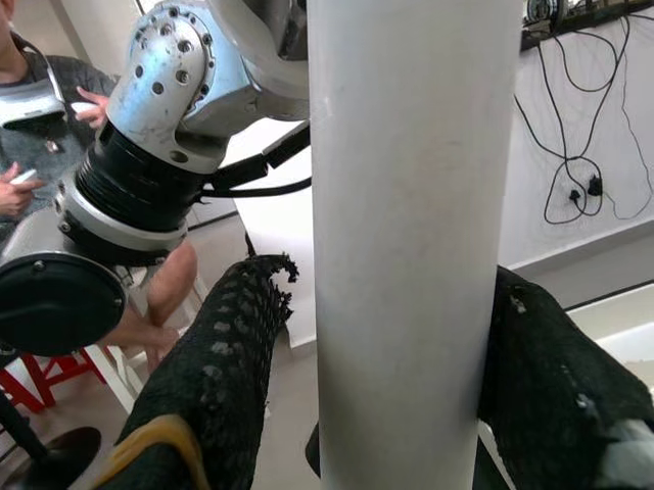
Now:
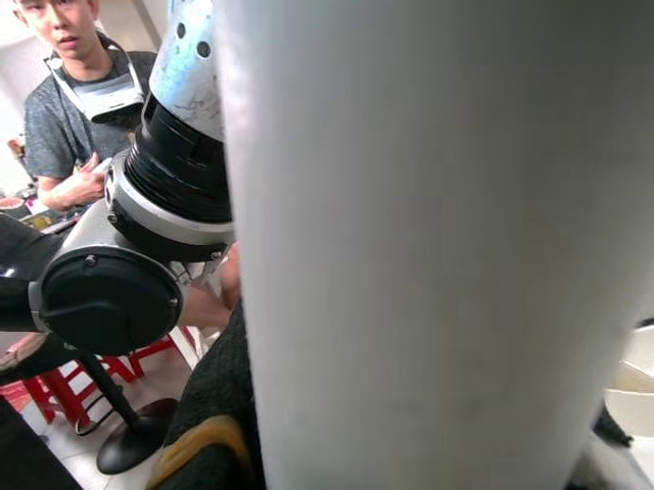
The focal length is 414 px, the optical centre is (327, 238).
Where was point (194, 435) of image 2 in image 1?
on the gripper
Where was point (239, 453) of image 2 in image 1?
on the gripper
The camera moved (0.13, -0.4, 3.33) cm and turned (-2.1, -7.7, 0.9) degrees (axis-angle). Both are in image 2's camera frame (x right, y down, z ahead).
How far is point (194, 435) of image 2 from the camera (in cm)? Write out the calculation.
Same point in image 1: it moves with the camera, so can't triangulate
Depth by eye ≈ 6.3 cm
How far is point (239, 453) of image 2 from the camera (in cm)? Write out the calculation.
Same point in image 1: it moves with the camera, so can't triangulate
Depth by eye ≈ 6.6 cm
